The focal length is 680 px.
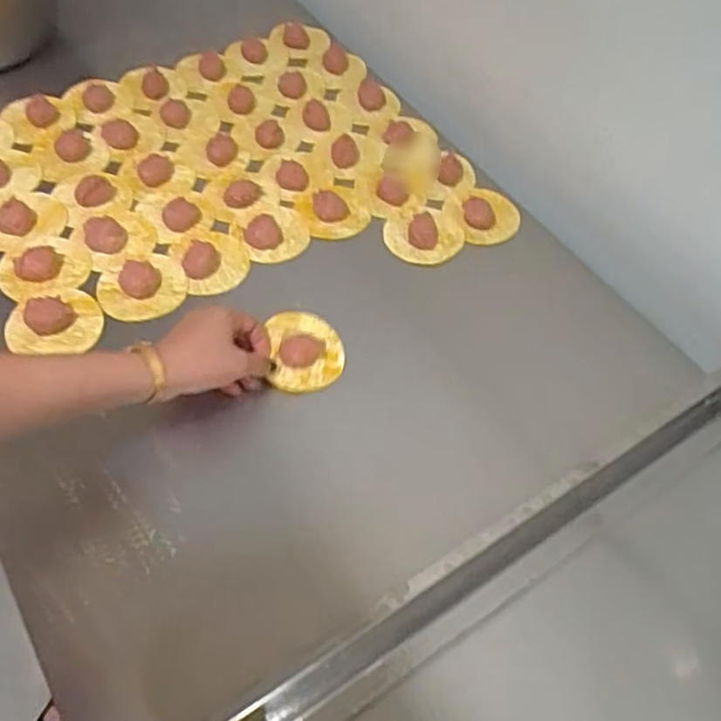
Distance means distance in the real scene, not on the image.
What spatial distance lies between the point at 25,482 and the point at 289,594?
1.072 ft

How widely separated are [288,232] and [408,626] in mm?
414

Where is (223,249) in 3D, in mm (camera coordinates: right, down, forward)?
(-140, -113, 689)

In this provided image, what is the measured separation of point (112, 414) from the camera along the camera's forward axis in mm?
562

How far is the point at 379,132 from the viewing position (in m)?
0.80

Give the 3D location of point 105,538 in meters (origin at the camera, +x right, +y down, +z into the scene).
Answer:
(-0.192, 0.134, 0.511)

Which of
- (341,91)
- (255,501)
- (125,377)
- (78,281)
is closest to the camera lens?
(125,377)

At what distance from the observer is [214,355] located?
20.92 inches

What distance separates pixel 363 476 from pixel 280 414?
10.8 cm

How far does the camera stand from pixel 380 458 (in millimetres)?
692

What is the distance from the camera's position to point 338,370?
2.025ft

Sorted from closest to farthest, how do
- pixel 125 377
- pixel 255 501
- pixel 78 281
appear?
pixel 125 377
pixel 78 281
pixel 255 501

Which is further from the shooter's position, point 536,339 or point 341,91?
point 341,91

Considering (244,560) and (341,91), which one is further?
(341,91)

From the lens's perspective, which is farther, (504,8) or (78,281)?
(504,8)

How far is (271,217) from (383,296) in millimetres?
146

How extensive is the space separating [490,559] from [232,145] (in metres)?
0.54

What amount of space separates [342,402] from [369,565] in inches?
7.50

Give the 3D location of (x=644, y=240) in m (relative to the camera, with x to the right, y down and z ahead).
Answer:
(0.314, -0.133, 0.750)

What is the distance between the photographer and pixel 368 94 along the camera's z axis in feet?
2.75

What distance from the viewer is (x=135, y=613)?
492 millimetres

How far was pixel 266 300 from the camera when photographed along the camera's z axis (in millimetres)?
668

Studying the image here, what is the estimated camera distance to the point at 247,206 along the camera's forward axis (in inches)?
28.47
